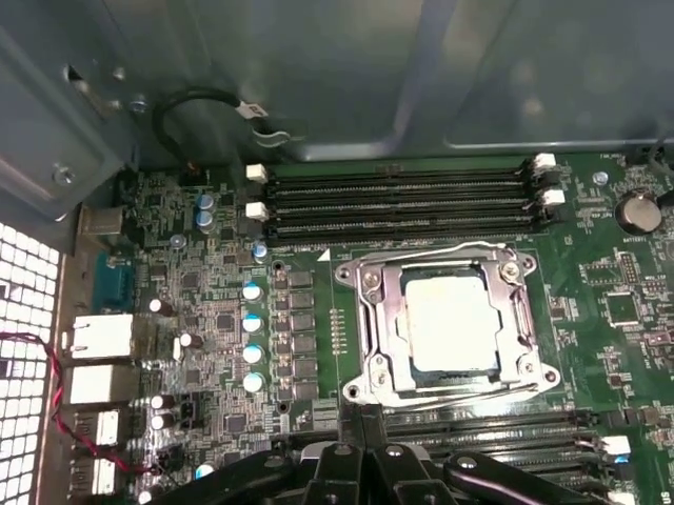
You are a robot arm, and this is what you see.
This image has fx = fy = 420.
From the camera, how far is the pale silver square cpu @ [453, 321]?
About 0.196 m.
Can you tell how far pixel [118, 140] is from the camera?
About 0.163 m.
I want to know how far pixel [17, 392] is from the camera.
About 0.141 m.
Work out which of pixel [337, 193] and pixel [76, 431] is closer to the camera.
Pixel [76, 431].
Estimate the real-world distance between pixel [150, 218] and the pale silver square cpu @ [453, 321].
About 0.160 m.
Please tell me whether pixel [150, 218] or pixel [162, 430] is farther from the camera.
Pixel [150, 218].
